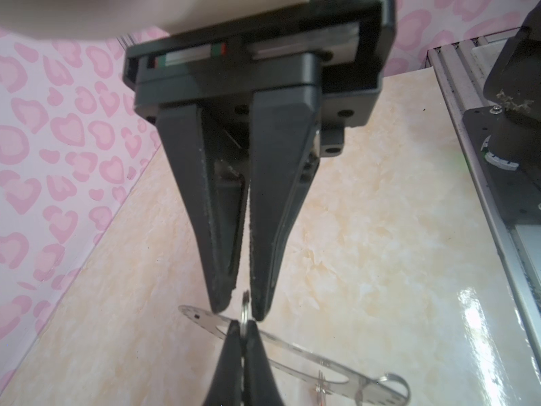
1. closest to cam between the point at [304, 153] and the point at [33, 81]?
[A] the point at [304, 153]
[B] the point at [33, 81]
[A]
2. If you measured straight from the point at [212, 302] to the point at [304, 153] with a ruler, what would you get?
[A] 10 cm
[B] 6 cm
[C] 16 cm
[B]
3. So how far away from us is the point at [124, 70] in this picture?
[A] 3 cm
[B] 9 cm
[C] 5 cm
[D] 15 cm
[B]
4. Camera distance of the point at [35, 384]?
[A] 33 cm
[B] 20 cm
[A]
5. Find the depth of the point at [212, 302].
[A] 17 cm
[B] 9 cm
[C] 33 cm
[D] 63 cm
[B]
